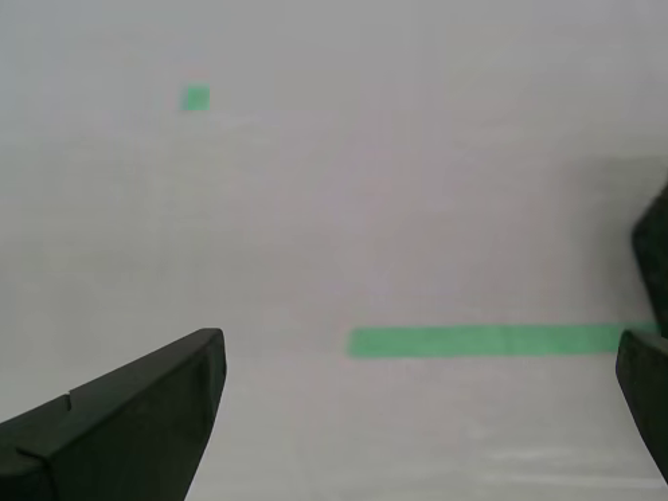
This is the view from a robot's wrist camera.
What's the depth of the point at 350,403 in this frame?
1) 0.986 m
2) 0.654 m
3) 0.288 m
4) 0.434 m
3) 0.288 m

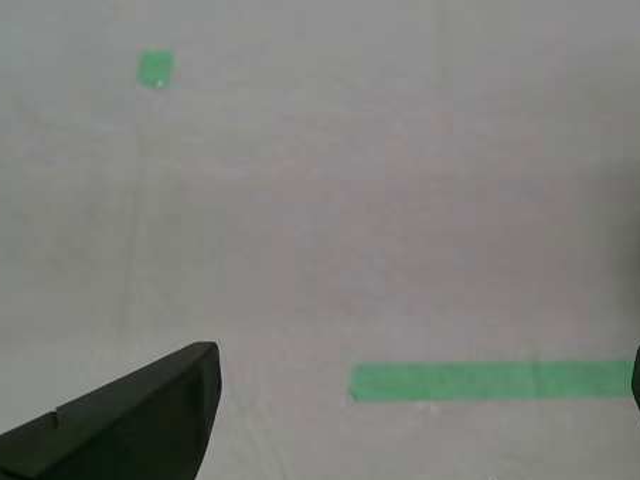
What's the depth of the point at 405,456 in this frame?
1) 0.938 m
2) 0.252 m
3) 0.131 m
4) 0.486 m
2) 0.252 m

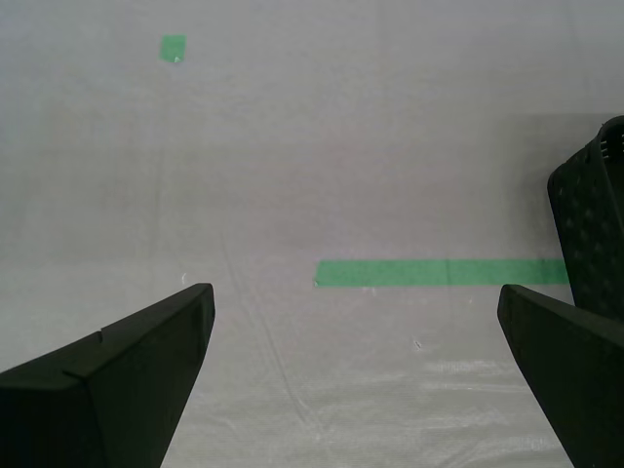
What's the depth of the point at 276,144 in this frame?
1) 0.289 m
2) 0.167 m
1) 0.289 m

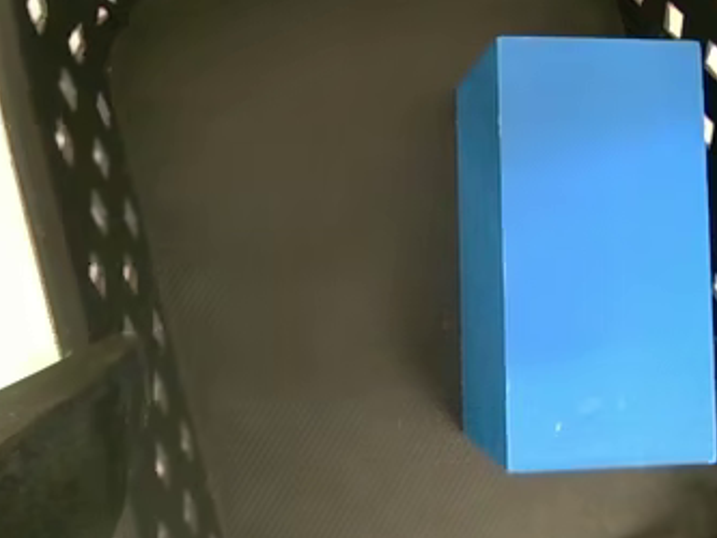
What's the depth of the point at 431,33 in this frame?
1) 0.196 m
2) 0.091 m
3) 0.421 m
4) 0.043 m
1) 0.196 m

